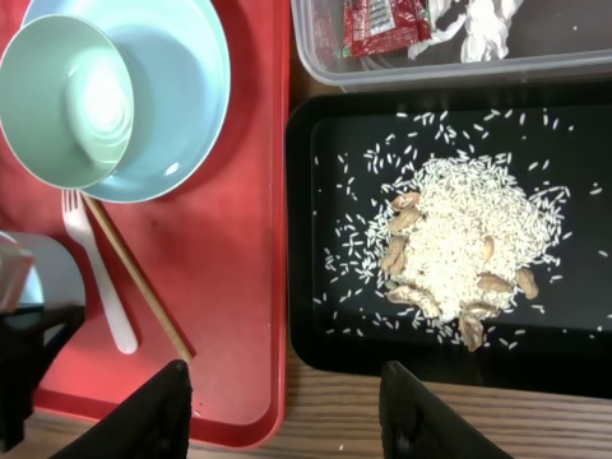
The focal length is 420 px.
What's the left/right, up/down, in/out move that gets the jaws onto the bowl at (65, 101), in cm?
The displacement from the fingertips to the bowl at (65, 101) in the end-effector frame is 18.3 cm left, 2.6 cm up and 28.1 cm forward.
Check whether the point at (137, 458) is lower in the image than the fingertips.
Yes.
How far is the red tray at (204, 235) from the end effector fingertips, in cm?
The gap from the gripper tips to the red tray is around 25.1 cm.
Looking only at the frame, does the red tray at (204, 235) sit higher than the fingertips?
Yes.
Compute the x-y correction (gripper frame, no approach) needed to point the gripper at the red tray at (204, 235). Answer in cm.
Aligning the claw with the red tray at (204, 235) in the gripper's own frame takes 6.6 cm left and 7.3 cm down.
